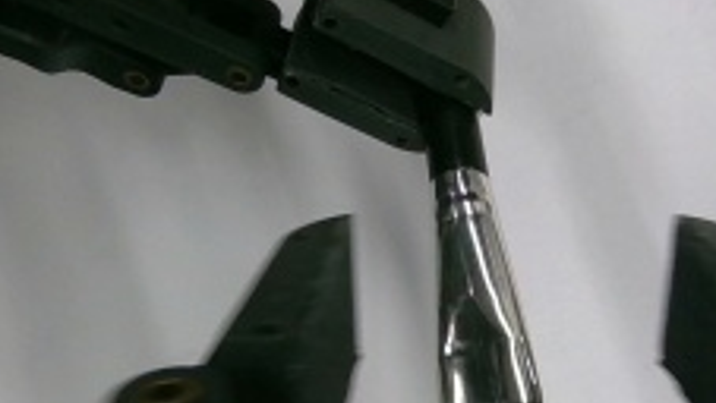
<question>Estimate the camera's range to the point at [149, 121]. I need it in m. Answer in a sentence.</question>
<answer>The distance between the lens and the point at [149, 121] is 0.228 m.</answer>
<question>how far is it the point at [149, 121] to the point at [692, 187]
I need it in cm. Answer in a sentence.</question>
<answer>distance from the point at [149, 121] to the point at [692, 187] is roughly 17.2 cm</answer>
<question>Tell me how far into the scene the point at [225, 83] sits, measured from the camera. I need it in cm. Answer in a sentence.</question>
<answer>Relative to the camera, the point at [225, 83] sits at a depth of 15.7 cm.</answer>
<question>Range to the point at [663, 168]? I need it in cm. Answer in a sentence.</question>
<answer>Along the camera's viewing axis, the point at [663, 168] is 20.5 cm out.</answer>
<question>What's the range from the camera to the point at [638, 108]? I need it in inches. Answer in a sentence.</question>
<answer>The point at [638, 108] appears at a camera distance of 8.3 in.</answer>
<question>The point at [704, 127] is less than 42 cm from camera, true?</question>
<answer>yes</answer>
